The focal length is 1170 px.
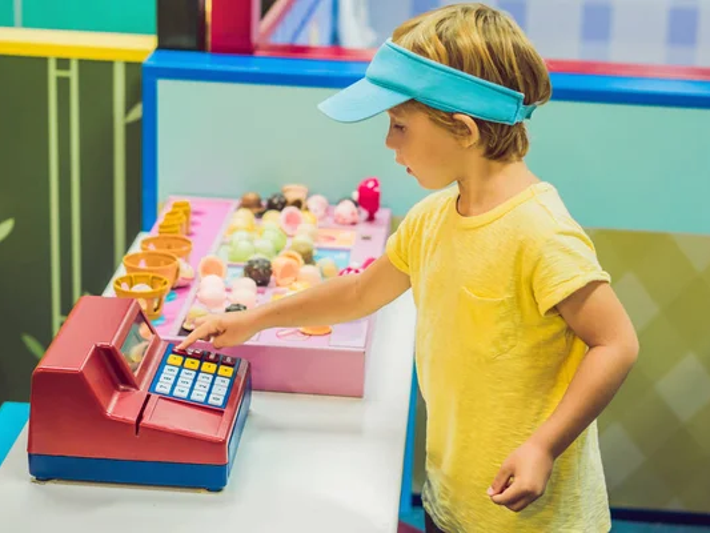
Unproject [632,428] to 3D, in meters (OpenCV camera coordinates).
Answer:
(0.54, 0.32, 2.28)

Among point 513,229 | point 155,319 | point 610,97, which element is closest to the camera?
point 513,229

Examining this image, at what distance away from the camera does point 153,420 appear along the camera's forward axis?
1.29 m

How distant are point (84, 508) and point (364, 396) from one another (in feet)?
1.33

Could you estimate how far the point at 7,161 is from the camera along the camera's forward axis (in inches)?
89.0

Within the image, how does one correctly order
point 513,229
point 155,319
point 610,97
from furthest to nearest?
point 610,97 > point 155,319 > point 513,229

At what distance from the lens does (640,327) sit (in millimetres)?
2187

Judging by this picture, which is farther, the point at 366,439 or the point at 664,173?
the point at 664,173

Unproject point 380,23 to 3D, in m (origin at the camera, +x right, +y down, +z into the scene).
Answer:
(0.07, -0.64, 3.07)

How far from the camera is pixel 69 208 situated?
2.29 metres

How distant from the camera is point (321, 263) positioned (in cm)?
173

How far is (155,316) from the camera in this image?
1572 millimetres

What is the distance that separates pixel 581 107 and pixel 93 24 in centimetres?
199

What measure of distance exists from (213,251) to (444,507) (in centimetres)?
60

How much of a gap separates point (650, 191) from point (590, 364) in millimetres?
955

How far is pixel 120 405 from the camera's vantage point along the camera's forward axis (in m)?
1.31

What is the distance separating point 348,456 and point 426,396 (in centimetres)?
12

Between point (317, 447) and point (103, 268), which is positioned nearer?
point (317, 447)

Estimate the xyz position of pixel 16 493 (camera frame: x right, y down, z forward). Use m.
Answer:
(-0.37, 0.25, 1.27)

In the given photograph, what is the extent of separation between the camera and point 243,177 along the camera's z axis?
2080mm

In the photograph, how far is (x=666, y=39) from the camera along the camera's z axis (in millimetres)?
3392

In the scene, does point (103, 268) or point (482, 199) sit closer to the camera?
point (482, 199)

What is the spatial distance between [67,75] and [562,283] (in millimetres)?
1321
